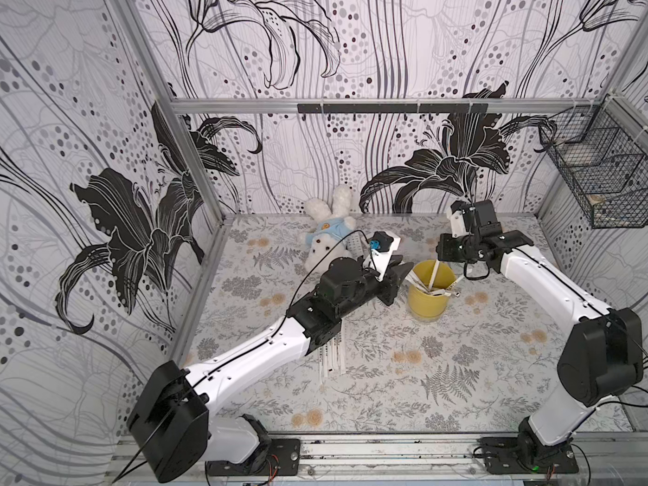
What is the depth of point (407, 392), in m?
0.85
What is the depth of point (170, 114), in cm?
94.3
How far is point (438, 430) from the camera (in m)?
0.79
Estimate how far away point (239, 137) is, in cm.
103.4
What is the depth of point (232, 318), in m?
0.98
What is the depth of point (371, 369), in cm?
88.5
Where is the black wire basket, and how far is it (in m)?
(611, 166), 0.910 m
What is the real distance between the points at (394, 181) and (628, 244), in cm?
69.3
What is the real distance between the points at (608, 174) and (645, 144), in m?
0.14
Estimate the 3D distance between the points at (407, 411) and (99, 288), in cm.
74.1
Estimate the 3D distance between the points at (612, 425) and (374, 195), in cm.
91.3
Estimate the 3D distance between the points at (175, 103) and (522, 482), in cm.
125.5
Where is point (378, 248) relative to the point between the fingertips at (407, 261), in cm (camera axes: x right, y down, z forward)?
-6.8, -2.9, -11.8
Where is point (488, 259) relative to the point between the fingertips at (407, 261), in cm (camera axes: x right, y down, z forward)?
14.1, -0.7, -9.1
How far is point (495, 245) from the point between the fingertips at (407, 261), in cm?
18.6
